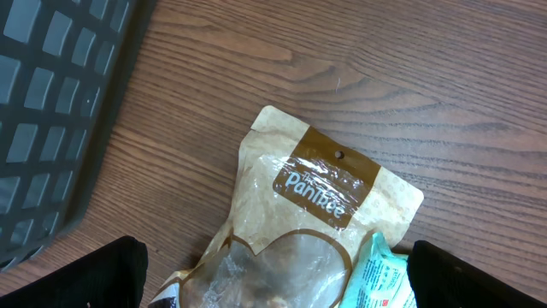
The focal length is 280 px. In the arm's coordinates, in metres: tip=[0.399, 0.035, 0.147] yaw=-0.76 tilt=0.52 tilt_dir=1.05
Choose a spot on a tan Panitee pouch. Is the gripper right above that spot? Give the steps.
Tan Panitee pouch: pixel (318, 197)
Spot straight below the gripper: (294, 204)
Gap right in the picture ≈ 0.019 m
Gap up in the picture ≈ 0.005 m
Picture right, in the arm's axes = (cos(yaw), sin(yaw)) = (cos(-0.76), sin(-0.76)) = (0.725, -0.689)
Picture up, in the arm's axes = (-sin(yaw), cos(yaw)) = (0.689, 0.725)
Move = gap right × picture right + gap up × picture up = 0.019 × (0.725, -0.689) + 0.005 × (0.689, 0.725) = (0.017, -0.009) m
Target = tip + move = (0.399, 0.035) + (0.017, -0.009) = (0.416, 0.026) m
Distance to move = √(0.017² + (-0.009)²) = 0.019 m
Lined up (within 0.02 m)? 0.019 < 0.02, so yes
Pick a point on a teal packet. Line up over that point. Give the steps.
Teal packet: pixel (379, 287)
Spot straight below the gripper: (294, 204)
Gap right in the picture ≈ 0.064 m
Gap up in the picture ≈ -0.060 m
Picture right, in the arm's axes = (cos(yaw), sin(yaw)) = (cos(-0.76), sin(-0.76)) = (0.725, -0.689)
Picture up, in the arm's axes = (-sin(yaw), cos(yaw)) = (0.689, 0.725)
Move = gap right × picture right + gap up × picture up = 0.064 × (0.725, -0.689) + (-0.060) × (0.689, 0.725) = (0.005, -0.088) m
Target = tip + move = (0.399, 0.035) + (0.005, -0.088) = (0.404, -0.053) m
Distance to move = √(0.005² + (-0.088)²) = 0.088 m
Already lined up (within 0.02 m)? 0.088 ≥ 0.02, so no
